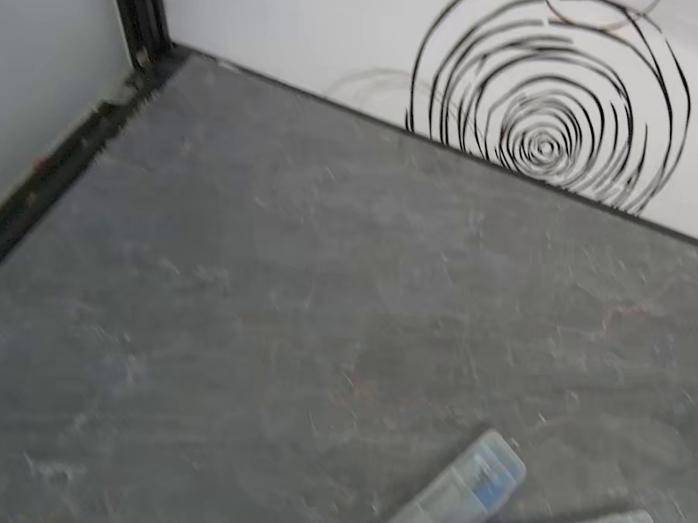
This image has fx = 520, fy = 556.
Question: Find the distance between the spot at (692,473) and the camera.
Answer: 38.0 centimetres

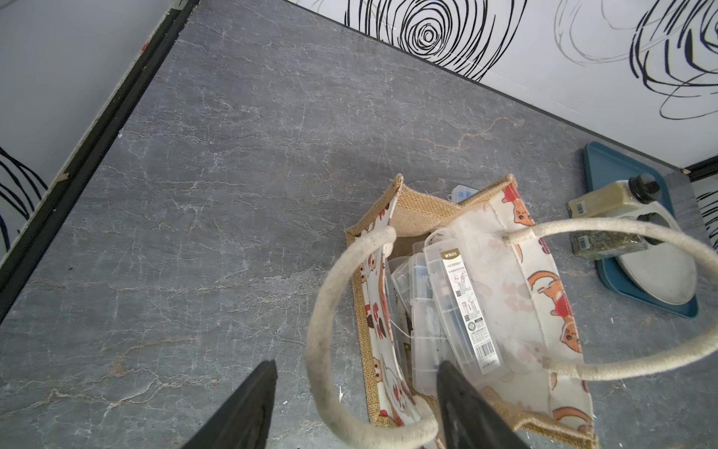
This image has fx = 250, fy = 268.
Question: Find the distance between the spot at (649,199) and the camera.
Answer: 37.1 centimetres

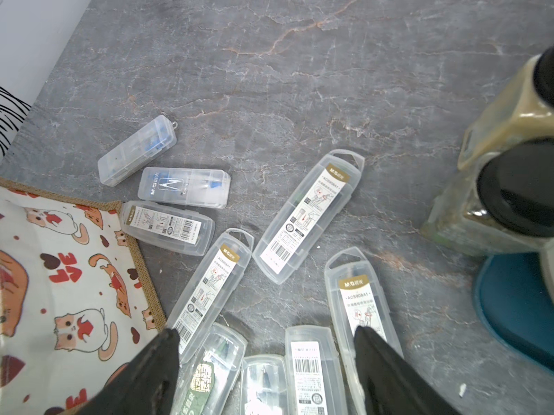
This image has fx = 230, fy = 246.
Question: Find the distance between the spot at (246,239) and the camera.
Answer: 25.9 centimetres

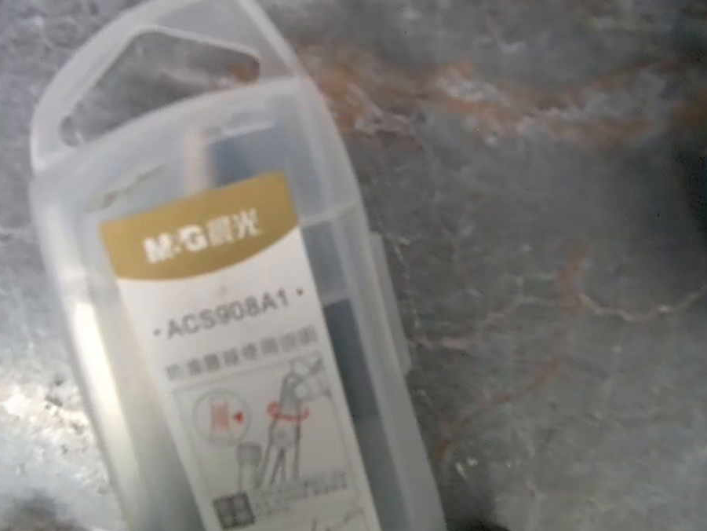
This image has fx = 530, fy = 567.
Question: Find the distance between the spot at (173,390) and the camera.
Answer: 6.8 centimetres

